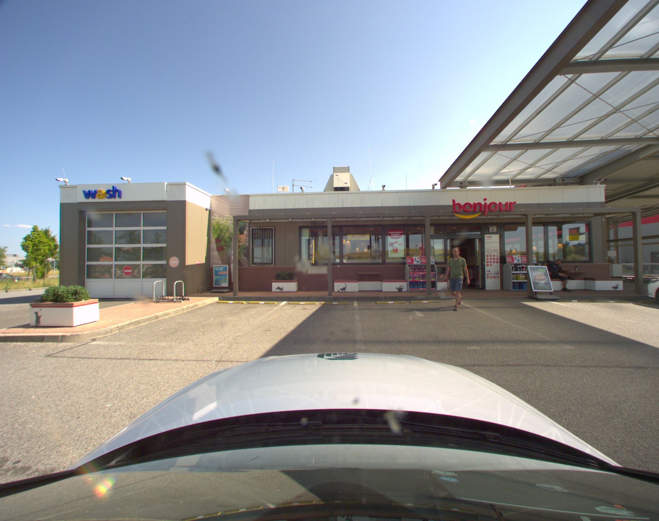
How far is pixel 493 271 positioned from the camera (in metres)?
10.6

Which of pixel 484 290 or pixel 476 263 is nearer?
pixel 484 290

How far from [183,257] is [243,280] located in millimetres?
2573

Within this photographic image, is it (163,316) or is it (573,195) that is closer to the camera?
(163,316)

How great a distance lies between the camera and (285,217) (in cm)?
952

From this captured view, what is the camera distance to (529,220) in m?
10.6

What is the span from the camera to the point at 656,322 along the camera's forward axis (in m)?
5.50

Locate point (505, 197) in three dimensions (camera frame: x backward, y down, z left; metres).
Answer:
(-10.65, -2.64, -7.39)

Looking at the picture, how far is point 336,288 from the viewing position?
10432 millimetres

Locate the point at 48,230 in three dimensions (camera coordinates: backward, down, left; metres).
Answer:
(-27.23, -3.12, 31.55)

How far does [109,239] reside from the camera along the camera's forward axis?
38.6ft

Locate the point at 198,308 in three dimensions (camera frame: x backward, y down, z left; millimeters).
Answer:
(-7650, 1524, 4193)

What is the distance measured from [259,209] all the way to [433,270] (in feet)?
26.7

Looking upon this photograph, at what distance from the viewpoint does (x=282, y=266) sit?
36.3ft

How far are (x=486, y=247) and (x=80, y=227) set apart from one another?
54.9 ft

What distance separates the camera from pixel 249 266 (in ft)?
36.5

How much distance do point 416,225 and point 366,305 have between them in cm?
479

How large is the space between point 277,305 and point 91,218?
385 inches

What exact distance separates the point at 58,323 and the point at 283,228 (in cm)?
741

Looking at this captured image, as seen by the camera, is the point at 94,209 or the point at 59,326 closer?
the point at 59,326

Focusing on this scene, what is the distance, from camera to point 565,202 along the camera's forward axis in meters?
10.5

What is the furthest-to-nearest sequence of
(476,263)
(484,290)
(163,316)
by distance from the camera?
(476,263) > (484,290) > (163,316)

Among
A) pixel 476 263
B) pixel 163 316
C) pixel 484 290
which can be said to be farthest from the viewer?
pixel 476 263
